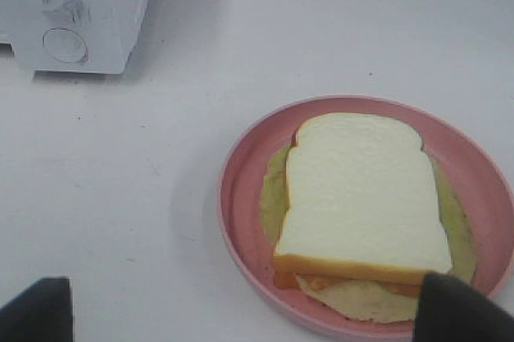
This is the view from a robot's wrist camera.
What is the distance that the fingertips are from the round pink plate at column 245, row 223, in cm?
=> The distance from the fingertips to the round pink plate at column 245, row 223 is 31.1 cm.
left/right distance from the fingertips to the sandwich at column 364, row 205
Give it in cm.
=> Taken left-right from the claw, the sandwich at column 364, row 205 is located 8.4 cm to the right.
If we only count the gripper's forward direction, how far is the sandwich at column 364, row 205 from the fingertips, in cm?
=> To be level with the sandwich at column 364, row 205, the gripper must still advance 25.1 cm.
